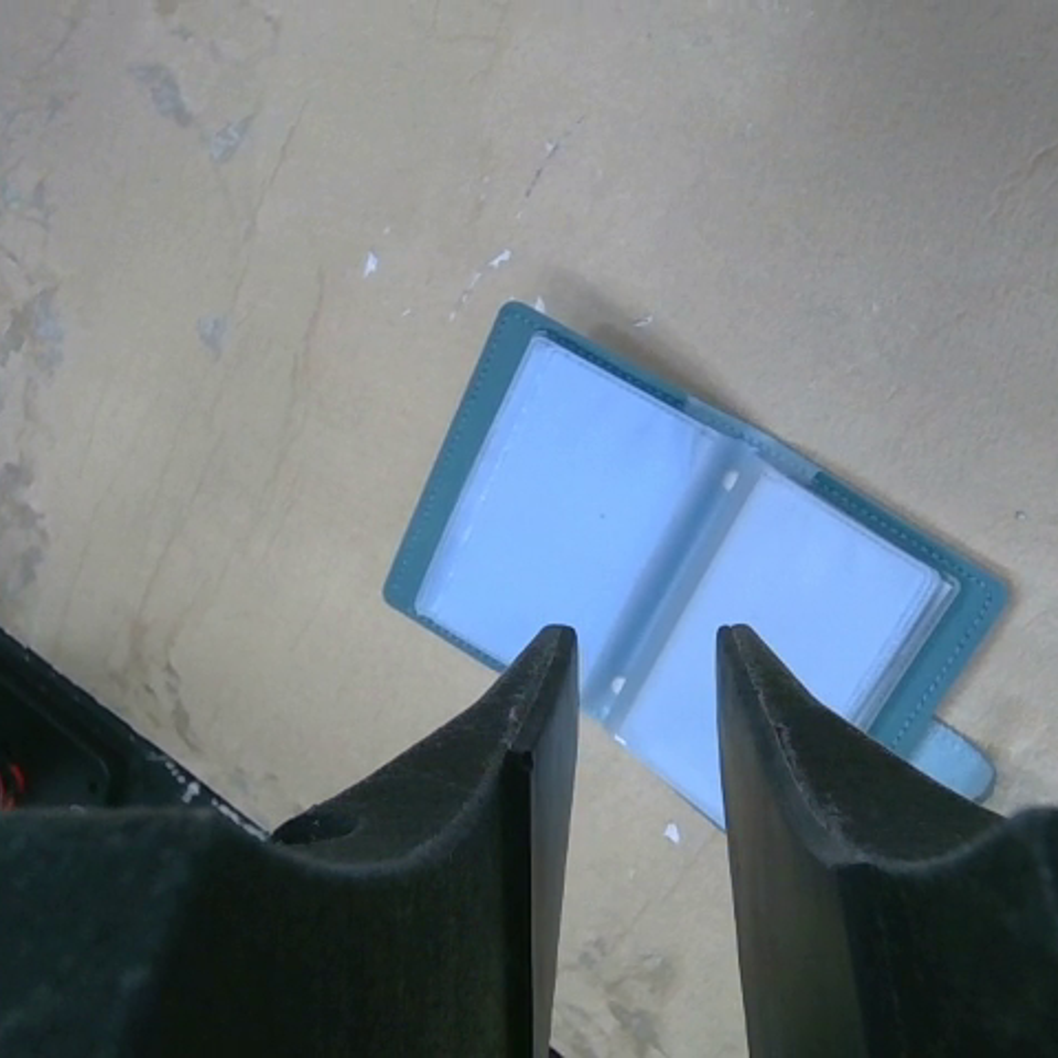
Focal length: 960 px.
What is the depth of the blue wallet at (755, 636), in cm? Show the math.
True span ~ 17.7 cm
Edges: (445, 441), (990, 784)
Apparent span = sqrt((990 - 445)**2 + (784 - 441)**2) = 644 px
Distance from the camera = focal length * true span / apparent span = 960 * 17.7 / 644 = 26.4 cm
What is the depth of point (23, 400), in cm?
42.9
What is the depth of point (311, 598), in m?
0.35
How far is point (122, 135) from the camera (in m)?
0.38
